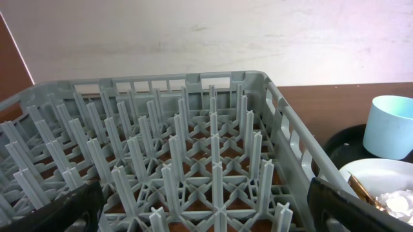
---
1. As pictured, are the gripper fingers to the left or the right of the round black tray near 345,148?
Left
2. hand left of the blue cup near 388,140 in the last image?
Yep
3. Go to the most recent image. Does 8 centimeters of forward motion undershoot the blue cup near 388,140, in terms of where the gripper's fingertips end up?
Yep
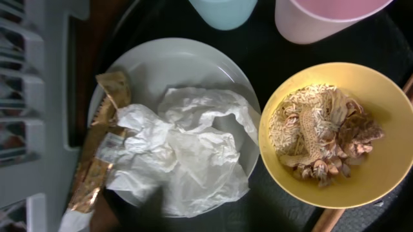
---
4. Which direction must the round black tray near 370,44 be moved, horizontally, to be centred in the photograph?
Left
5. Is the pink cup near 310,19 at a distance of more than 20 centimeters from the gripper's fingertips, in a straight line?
Nope
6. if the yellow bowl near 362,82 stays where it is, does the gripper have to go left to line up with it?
Nope
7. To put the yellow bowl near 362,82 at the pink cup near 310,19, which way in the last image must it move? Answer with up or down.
Up
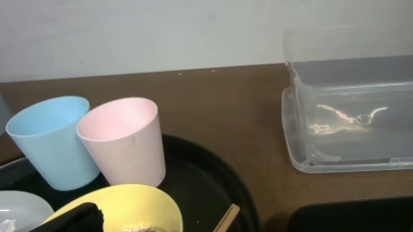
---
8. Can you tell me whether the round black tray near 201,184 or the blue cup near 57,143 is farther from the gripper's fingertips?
The blue cup
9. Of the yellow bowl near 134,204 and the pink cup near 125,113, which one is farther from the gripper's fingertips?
The pink cup
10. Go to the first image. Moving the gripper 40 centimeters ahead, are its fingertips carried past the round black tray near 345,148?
Yep
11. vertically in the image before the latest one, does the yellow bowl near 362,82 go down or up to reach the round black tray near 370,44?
Up
